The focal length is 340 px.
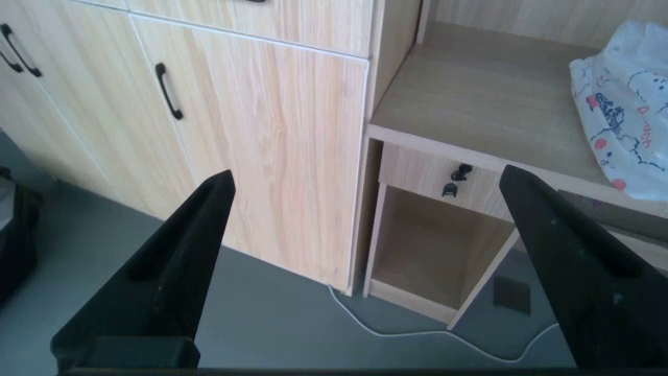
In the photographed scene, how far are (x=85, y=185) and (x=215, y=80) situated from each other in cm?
89.9

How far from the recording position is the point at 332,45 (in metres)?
0.484

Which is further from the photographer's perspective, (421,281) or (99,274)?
(99,274)

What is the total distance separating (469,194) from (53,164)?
1.325m

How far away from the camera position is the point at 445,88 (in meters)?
0.625

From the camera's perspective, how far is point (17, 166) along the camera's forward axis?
4.503ft

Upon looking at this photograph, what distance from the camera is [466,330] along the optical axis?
101.8 centimetres

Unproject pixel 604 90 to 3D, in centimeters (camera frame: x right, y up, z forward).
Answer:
(40.7, 16.8, 51.1)

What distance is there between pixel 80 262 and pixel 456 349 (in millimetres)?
1212

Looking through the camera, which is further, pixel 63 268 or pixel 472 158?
pixel 63 268

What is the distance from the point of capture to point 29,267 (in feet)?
3.653

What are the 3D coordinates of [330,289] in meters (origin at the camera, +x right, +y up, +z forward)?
(-0.011, -0.278, 1.078)

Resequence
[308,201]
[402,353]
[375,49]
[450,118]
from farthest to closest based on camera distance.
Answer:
[402,353] → [308,201] → [450,118] → [375,49]

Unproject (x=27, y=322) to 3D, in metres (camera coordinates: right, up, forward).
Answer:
(-0.898, -0.350, 1.009)

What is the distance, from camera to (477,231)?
97.0 centimetres

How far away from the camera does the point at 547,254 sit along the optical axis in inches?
3.99

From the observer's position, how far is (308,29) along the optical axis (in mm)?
481

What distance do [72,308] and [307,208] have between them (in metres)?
0.823

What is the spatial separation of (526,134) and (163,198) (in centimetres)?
96.0

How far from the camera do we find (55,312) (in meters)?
1.027

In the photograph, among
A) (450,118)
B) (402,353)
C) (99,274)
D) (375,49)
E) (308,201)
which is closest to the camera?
(375,49)

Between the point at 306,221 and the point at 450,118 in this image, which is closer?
the point at 450,118

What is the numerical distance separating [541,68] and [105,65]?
0.877m
